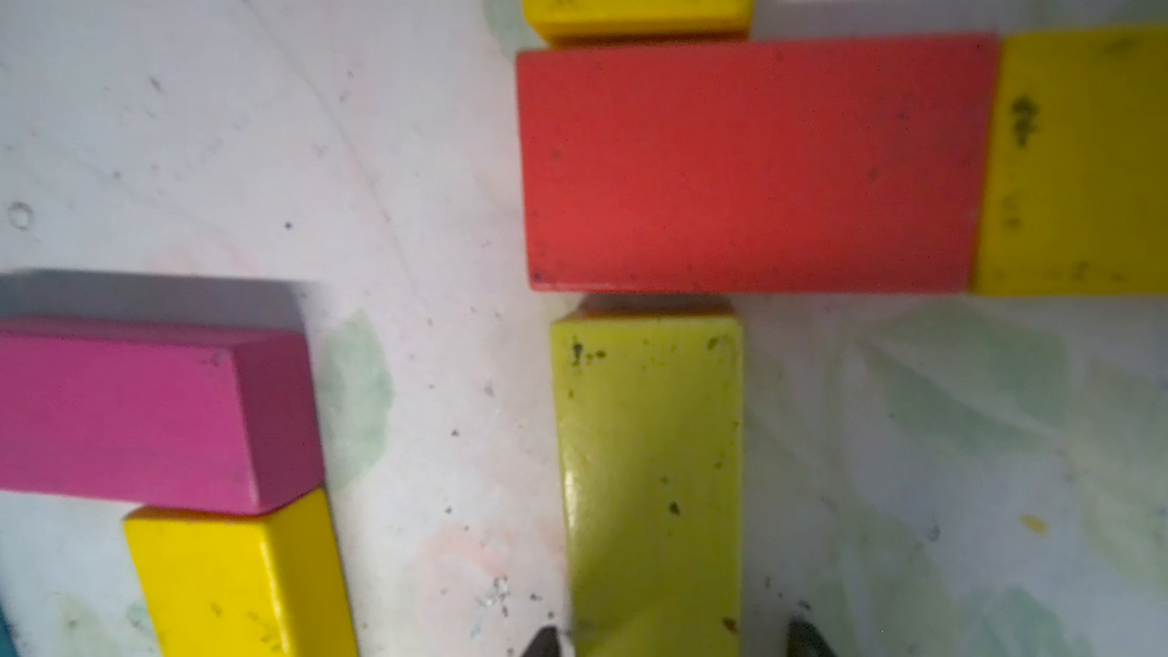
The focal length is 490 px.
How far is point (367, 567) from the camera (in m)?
0.104
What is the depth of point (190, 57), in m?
0.084
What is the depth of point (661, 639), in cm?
7.8
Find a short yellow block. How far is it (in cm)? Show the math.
Location: (648, 377)
Edges: (567, 550), (740, 550)
Apparent size = 740 - 567 = 173 px
Real size ≈ 2.7 cm
Depth = focal length * real size / apparent size = 490 * 2.7 / 173 = 7.6 cm
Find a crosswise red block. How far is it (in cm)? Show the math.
Location: (770, 167)
Edges: (523, 176), (984, 162)
Apparent size = sqrt((984 - 523)^2 + (176 - 162)^2) = 461 px
Real size ≈ 6.0 cm
Depth = focal length * real size / apparent size = 490 * 6.0 / 461 = 6.4 cm
